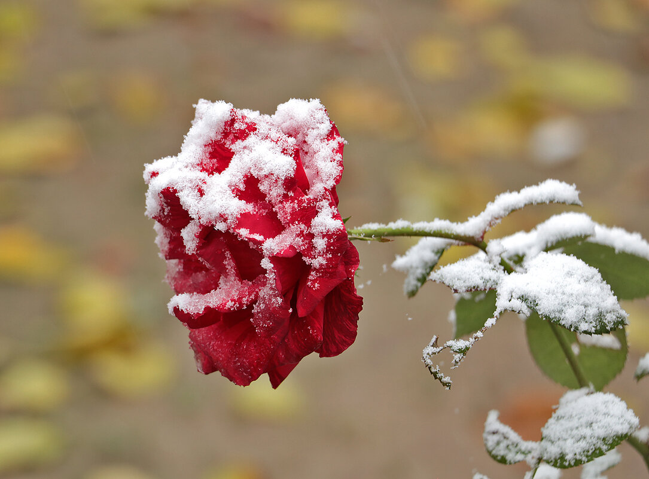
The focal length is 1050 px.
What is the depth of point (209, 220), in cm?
29.5
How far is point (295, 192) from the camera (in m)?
0.297
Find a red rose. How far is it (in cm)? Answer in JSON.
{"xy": [257, 240], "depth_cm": 29.2}
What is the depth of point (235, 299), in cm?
29.8
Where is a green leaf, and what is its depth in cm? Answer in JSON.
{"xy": [563, 295], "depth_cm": 30.5}
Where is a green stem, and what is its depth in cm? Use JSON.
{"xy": [413, 233], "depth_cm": 31.5}
